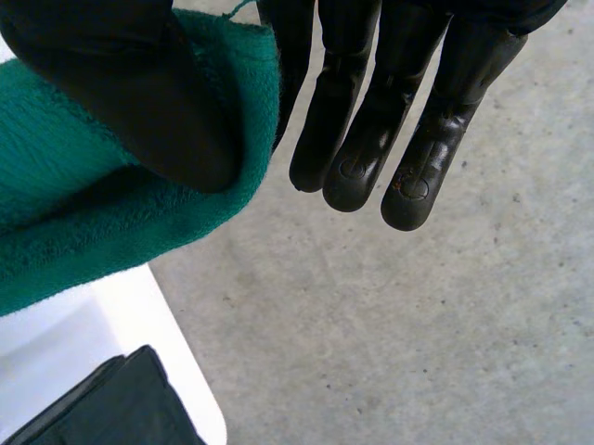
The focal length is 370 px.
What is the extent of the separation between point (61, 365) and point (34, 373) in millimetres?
34

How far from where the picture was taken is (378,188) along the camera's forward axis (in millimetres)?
643

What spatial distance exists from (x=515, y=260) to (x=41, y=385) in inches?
27.85

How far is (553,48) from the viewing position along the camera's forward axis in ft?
1.98

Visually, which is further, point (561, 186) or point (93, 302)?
point (561, 186)

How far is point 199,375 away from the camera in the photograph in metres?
0.68

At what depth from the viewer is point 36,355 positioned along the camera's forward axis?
14.86 inches

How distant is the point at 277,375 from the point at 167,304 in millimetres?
246

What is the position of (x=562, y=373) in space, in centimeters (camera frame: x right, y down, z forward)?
(48.2, 27.6, 64.9)

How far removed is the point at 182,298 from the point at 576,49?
2.658 feet

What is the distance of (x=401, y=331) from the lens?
2.176ft

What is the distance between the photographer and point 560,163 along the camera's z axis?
0.62 meters

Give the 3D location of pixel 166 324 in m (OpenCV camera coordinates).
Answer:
(-0.227, 0.188, 0.651)

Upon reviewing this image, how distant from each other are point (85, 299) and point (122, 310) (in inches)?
2.86

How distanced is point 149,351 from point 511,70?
0.70 metres

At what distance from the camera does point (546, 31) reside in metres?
0.60

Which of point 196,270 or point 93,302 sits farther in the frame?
point 196,270

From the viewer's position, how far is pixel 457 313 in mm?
654

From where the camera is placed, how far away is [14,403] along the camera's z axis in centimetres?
33.6

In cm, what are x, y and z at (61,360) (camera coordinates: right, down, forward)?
(-25.9, 15.7, 40.5)
